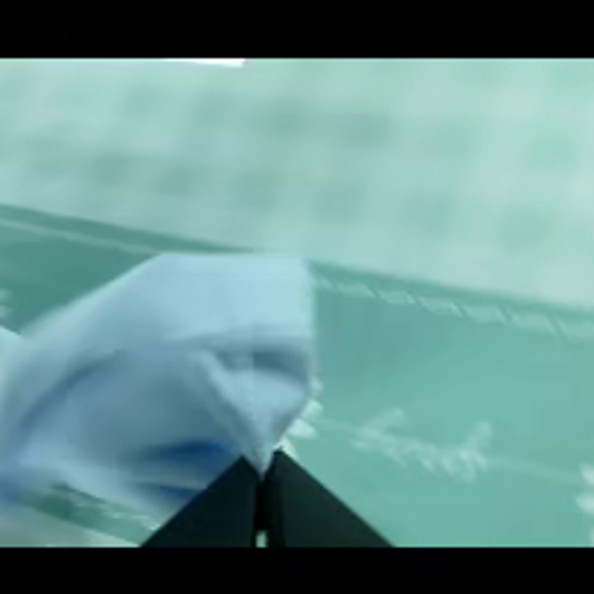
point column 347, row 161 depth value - 623 mm.
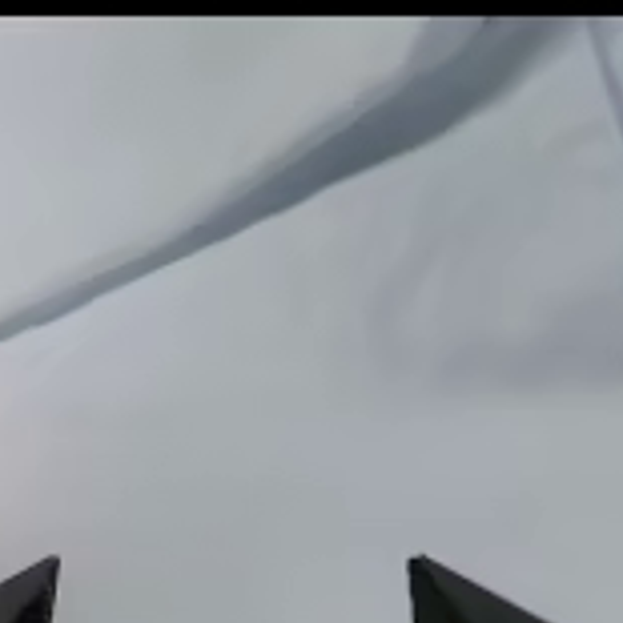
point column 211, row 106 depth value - 288 mm.
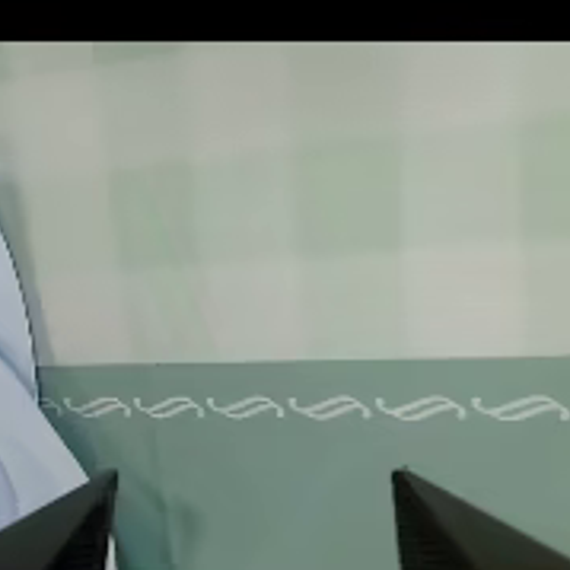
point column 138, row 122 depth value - 301 mm.
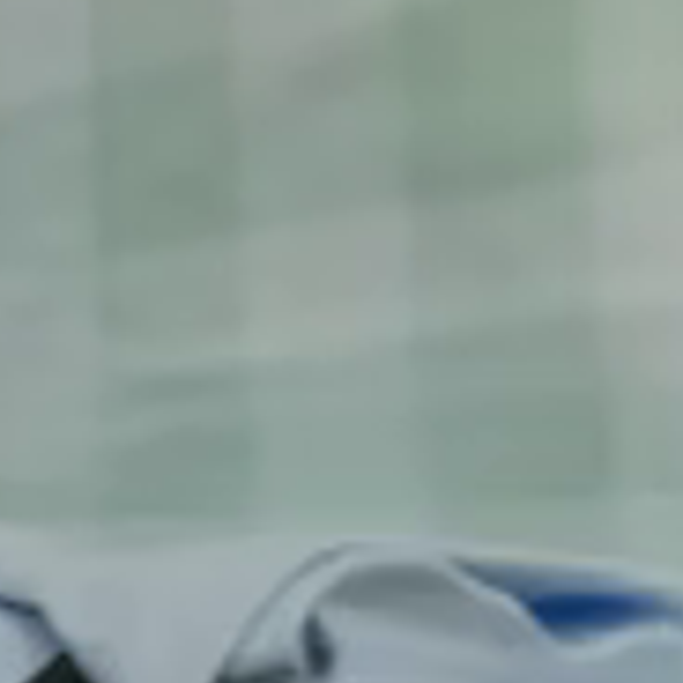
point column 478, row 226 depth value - 350 mm.
